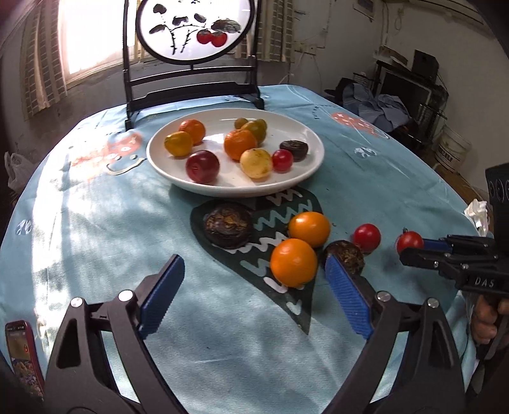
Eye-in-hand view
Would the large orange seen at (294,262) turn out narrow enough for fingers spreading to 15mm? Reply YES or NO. NO
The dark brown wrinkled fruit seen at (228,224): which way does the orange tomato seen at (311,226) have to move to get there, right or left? left
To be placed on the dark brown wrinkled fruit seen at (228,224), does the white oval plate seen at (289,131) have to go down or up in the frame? down
